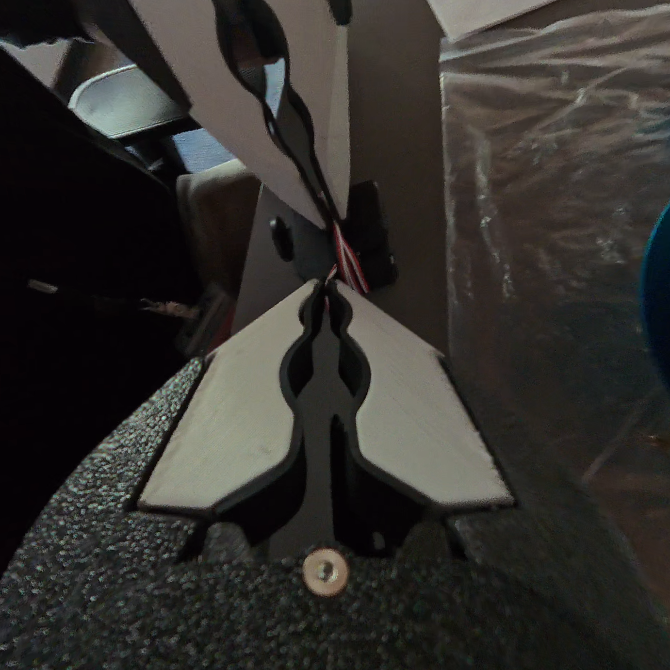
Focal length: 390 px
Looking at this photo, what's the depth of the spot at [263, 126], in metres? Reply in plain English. That's 0.136 meters.
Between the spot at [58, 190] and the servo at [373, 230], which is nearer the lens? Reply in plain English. The nearer one is the servo at [373, 230].
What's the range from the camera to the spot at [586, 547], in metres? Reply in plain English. Maybe 0.059 meters.
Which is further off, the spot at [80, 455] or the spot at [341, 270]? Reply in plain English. That's the spot at [80, 455].
